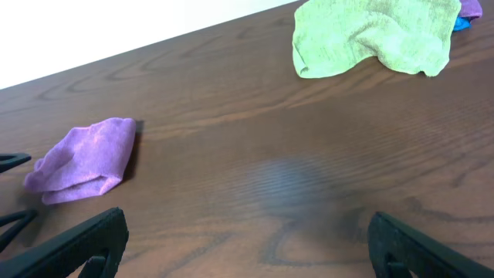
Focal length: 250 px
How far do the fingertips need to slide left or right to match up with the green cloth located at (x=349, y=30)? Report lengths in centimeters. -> My estimate is 17.1 centimeters right.
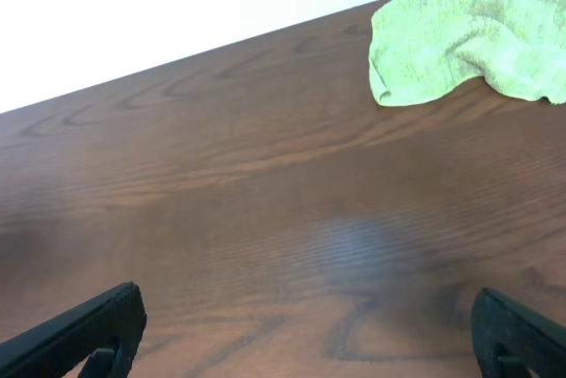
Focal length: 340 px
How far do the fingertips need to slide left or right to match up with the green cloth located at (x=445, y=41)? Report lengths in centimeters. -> My estimate is 17.1 centimeters right.
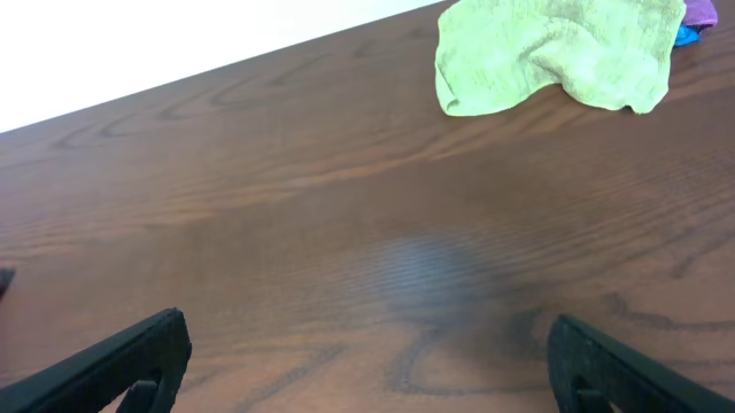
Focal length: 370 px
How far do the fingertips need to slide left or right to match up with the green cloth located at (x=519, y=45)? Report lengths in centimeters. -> My estimate is 17.1 centimeters right.
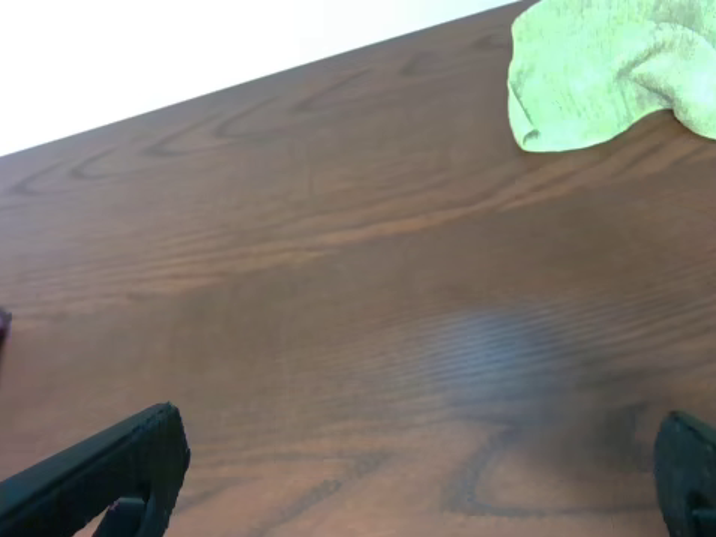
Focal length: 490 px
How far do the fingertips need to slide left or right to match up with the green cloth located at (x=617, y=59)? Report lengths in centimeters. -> My estimate is 17.1 centimeters right.
